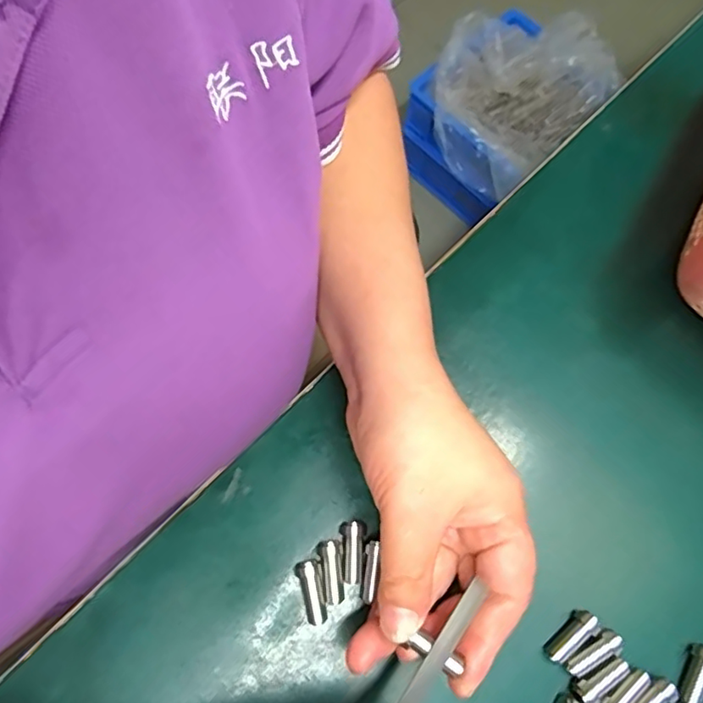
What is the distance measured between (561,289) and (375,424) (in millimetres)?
160

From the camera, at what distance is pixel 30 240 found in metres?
0.175

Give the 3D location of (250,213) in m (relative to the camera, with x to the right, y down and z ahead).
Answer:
(-0.038, -0.052, 0.220)

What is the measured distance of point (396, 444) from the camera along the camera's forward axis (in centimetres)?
22.8

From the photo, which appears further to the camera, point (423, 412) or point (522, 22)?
point (522, 22)

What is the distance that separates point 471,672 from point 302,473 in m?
0.113

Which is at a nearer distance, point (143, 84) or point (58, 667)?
point (143, 84)

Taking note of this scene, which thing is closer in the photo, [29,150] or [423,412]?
[29,150]

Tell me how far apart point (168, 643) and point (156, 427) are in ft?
0.322

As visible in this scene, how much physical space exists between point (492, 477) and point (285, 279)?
0.384 ft

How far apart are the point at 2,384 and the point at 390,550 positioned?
0.491 ft

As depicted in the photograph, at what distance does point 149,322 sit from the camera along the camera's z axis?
21.1 cm

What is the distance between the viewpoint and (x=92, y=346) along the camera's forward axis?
20.2 centimetres

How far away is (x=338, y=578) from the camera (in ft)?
0.861

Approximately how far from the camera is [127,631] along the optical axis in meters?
0.255

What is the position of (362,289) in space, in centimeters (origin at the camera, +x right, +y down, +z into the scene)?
(0.5, -2.8, 26.1)

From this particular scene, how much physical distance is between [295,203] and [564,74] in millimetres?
1022

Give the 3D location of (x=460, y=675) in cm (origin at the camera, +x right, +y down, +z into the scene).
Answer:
(4.1, 12.3, 22.1)

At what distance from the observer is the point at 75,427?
210 millimetres

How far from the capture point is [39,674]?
0.245 m

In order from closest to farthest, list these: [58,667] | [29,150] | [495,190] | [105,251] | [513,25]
[29,150] → [105,251] → [58,667] → [495,190] → [513,25]

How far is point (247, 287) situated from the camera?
0.761 feet

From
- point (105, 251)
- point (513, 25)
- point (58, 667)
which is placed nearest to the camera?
point (105, 251)
